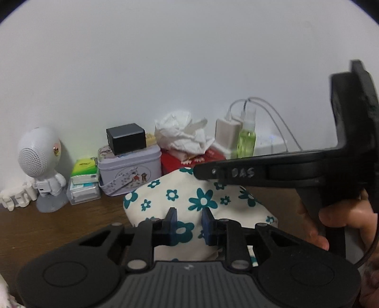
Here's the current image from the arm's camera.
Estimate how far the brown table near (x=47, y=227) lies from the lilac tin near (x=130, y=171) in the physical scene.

0.164 m

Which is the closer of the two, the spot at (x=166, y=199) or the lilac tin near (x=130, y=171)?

the spot at (x=166, y=199)

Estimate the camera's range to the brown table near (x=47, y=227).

0.190 m

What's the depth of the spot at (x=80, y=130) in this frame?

0.257 m

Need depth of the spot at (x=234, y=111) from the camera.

0.356 m

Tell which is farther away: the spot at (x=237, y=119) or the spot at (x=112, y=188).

the spot at (x=237, y=119)

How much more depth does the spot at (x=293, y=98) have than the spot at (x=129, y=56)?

0.191 m

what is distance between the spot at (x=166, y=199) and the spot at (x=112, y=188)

0.126 m

